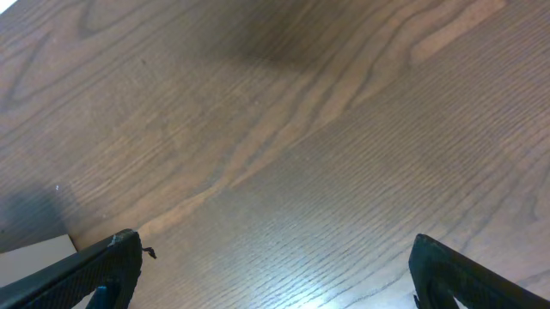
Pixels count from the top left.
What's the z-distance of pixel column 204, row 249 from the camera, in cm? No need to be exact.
The distance from the camera to pixel column 204, row 249 is 30 cm.
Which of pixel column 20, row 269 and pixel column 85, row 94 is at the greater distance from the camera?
As for pixel column 20, row 269 and pixel column 85, row 94, the farther away is pixel column 85, row 94.
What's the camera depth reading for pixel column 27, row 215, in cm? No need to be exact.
From where the picture was taken, pixel column 27, row 215 is about 34 cm away.
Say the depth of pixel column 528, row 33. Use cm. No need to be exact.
Pixel column 528, row 33 appears at a camera distance of 26 cm.
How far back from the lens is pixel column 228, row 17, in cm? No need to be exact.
Pixel column 228, row 17 appears at a camera distance of 31 cm.
